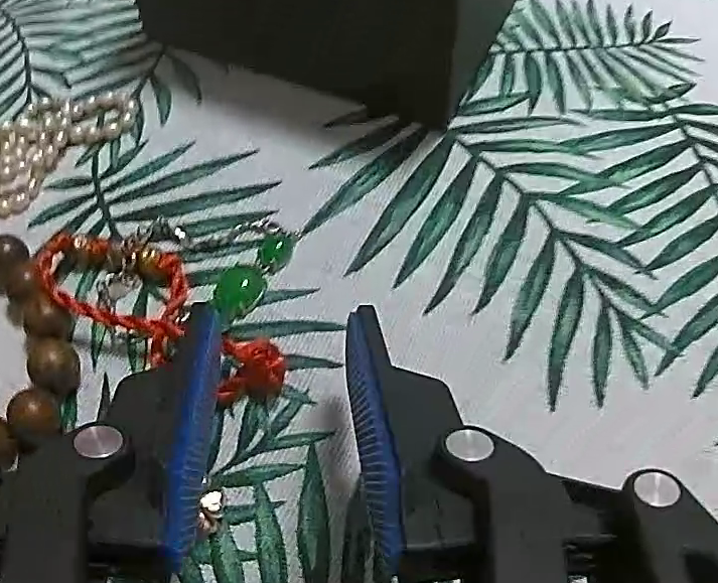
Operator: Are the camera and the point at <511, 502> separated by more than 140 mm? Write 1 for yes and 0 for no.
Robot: 0
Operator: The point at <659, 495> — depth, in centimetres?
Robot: 7.4 cm
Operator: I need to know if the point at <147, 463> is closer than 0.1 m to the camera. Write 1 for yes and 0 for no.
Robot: 1
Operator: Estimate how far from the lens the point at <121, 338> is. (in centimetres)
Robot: 15.5 cm
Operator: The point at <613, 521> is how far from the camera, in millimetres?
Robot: 77 mm
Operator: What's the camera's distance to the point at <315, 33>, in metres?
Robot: 0.181 m
